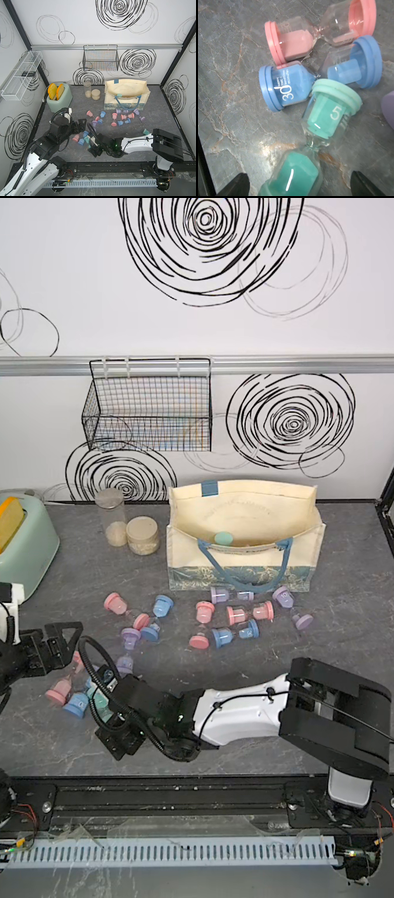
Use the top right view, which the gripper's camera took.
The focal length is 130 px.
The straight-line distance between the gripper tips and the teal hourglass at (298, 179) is 0.1 inches.
